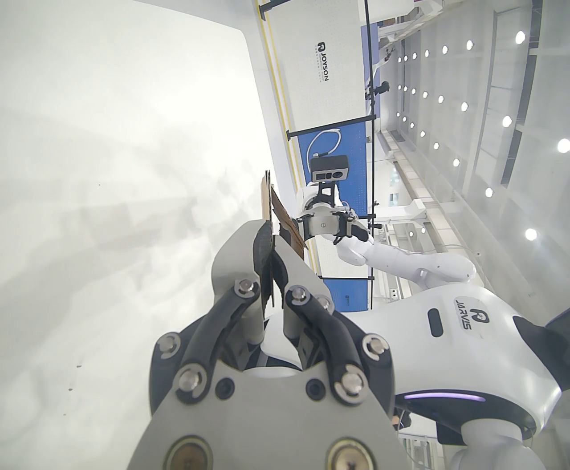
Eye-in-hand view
Which is closer: the spot at [227, 176], the spot at [316, 54]?
=> the spot at [227, 176]
is the camera less than 2000 mm away from the spot at [394, 80]
=> no
Distance of the spot at [423, 197] from the lens? A rough figure will do.
=> 5742 mm
Estimate the true distance between the spot at [217, 200] and the spot at [480, 352]. A rough figure will do.
=> 576 mm
